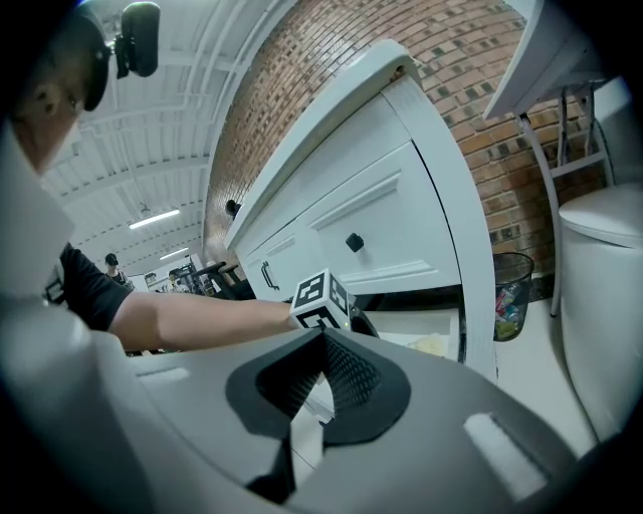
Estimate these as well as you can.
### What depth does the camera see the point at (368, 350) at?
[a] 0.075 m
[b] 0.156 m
[a]

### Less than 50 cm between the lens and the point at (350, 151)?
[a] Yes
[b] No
[a]

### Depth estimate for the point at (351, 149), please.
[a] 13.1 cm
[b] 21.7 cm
[b]

